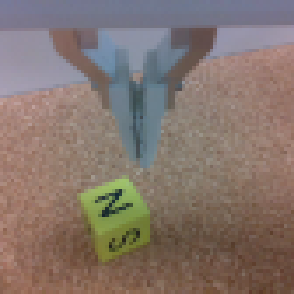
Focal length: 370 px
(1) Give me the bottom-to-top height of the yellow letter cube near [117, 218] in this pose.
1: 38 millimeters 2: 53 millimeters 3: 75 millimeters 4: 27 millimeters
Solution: 1: 38 millimeters
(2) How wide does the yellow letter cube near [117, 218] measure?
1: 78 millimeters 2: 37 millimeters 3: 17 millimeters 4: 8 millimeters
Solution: 2: 37 millimeters
